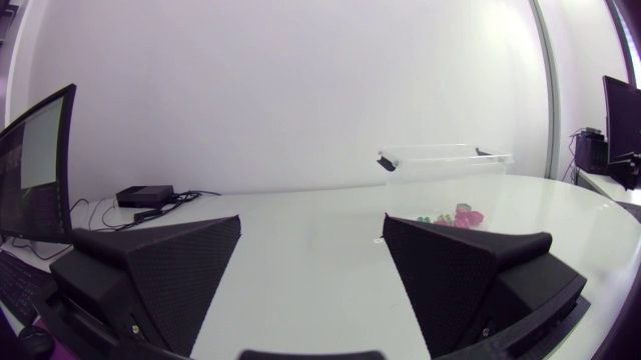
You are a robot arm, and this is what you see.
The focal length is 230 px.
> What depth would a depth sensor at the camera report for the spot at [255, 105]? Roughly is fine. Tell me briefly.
It's 75 centimeters away.
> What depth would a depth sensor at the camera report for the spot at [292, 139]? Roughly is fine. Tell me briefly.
It's 78 centimeters away.
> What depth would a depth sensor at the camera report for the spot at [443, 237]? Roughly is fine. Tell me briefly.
It's 6 centimeters away.
